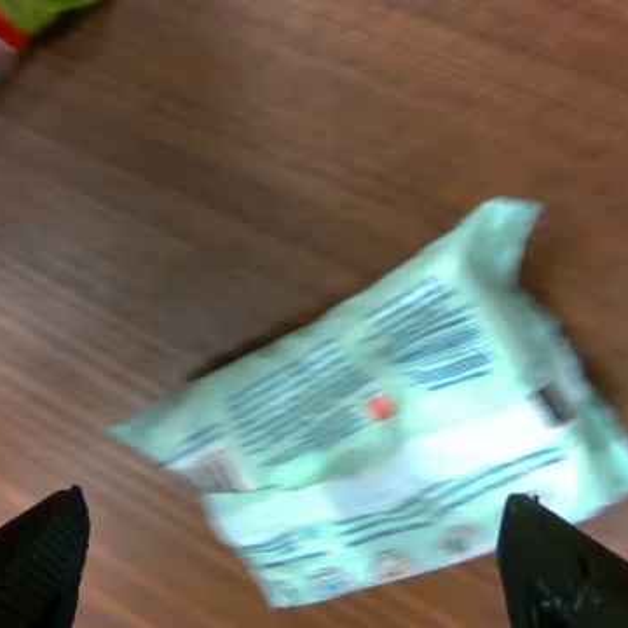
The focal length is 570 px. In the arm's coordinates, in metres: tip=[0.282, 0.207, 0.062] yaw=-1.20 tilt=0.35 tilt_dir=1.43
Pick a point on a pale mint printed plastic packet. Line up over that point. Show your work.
Pale mint printed plastic packet: pixel (358, 442)
Where the gripper would land: (347, 416)
Offset right in the picture ≈ 0.003 m
Offset up in the picture ≈ -0.006 m
Picture right, in the arm's axes = (cos(yaw), sin(yaw)) = (cos(-1.20), sin(-1.20)) = (0.362, -0.932)
Picture up, in the arm's axes = (-sin(yaw), cos(yaw)) = (0.932, 0.362)
Move = offset right × picture right + offset up × picture up = 0.003 × (0.362, -0.932) + (-0.006) × (0.932, 0.362) = (-0.005, -0.005) m
Target = tip + move = (0.282, 0.207) + (-0.005, -0.005) = (0.277, 0.202) m
Distance to move = √((-0.005)² + (-0.005)²) = 0.007 m
Lined up before the move (within 0.02 m)? 0.007 < 0.02, so yes
